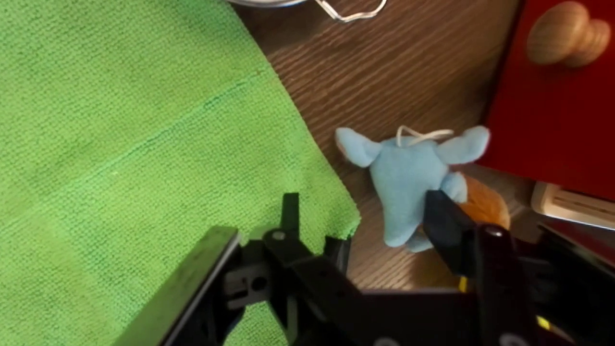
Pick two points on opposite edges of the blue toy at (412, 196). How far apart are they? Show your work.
Actual size ~ 6.0 cm
Edges: (412, 136), (413, 252)
Size in pixels = sqrt((413 - 412)**2 + (252 - 136)**2) = 116 px
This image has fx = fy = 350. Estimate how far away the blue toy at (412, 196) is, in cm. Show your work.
Distance = focal length * actual size / size in pixels = 350 * 6.0 / 116 = 18.1 cm
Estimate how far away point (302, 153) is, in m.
0.179
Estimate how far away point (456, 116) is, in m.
0.191
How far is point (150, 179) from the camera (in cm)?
16.8
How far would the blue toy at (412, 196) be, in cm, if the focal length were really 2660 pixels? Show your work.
Distance = focal length * actual size / size in pixels = 2660 * 6.0 / 116 = 137.6 cm
